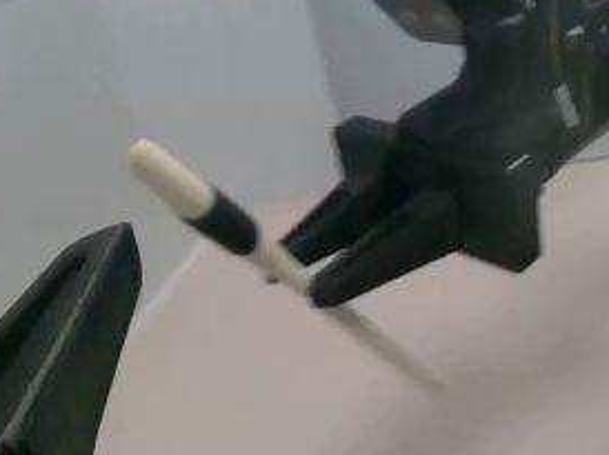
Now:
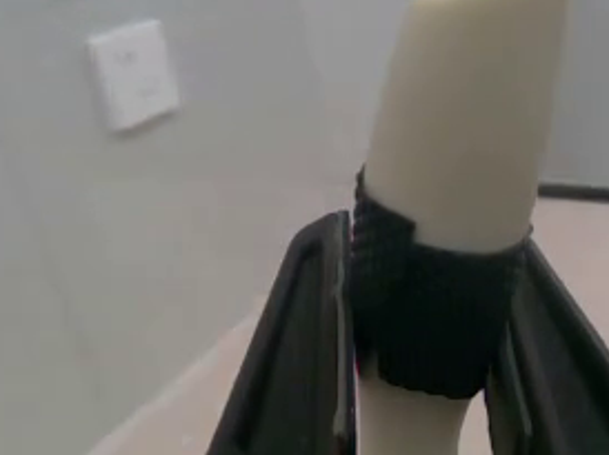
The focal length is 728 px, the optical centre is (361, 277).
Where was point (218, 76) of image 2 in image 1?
[14, 120]
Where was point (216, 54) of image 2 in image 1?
[7, 97]
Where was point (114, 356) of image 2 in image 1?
out of view
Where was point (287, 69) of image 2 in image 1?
[88, 104]
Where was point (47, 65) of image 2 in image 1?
out of view
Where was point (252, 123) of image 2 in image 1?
[61, 162]
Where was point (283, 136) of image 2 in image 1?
[98, 171]
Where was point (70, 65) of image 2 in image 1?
out of view
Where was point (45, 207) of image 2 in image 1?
out of view
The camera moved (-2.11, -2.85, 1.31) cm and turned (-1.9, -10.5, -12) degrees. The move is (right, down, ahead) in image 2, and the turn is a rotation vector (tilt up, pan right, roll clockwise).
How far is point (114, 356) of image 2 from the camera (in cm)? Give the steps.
Match in image 1: out of view, so can't triangulate
Estimated depth ≈ 68.7 cm
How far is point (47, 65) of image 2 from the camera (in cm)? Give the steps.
Match in image 1: out of view, so can't triangulate
Estimated depth ≈ 58.1 cm
